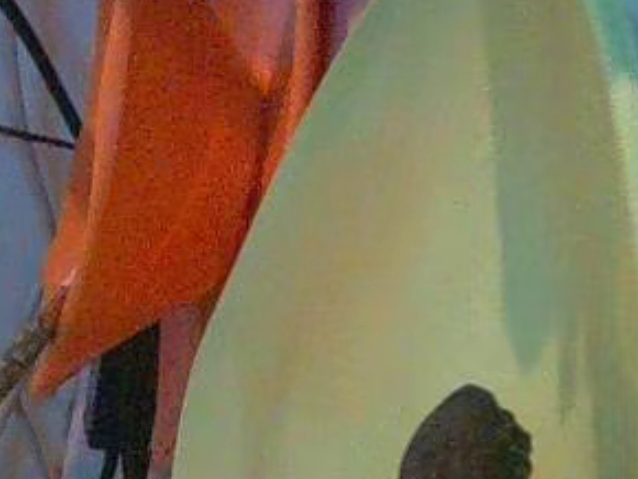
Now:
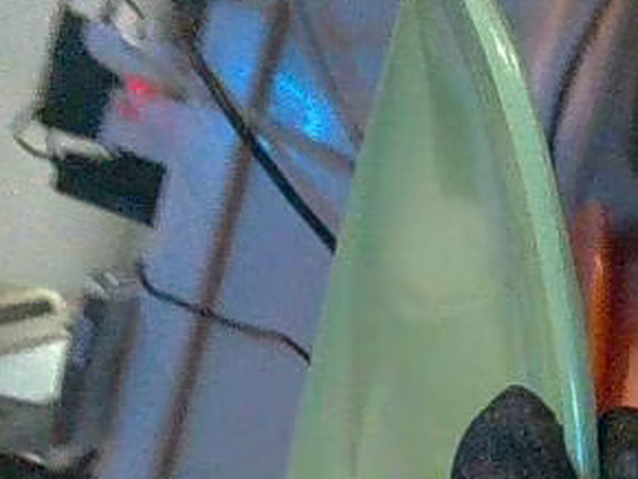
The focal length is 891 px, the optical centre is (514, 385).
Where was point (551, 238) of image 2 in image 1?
moved
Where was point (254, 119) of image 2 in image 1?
out of view
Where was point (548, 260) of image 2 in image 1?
moved
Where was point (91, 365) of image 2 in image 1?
out of view
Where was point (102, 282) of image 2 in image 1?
out of view
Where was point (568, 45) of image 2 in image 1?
out of view
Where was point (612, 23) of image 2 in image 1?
out of view
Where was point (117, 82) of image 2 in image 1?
out of view
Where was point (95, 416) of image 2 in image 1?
out of view
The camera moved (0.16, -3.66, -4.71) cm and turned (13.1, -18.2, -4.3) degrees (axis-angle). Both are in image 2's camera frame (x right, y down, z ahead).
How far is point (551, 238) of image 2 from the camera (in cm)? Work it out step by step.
In image 1: it moved, so can't triangulate
Depth by eye ~ 9.8 cm
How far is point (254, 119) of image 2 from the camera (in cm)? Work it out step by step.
In image 1: out of view, so can't triangulate
Depth by eye ~ 53.3 cm
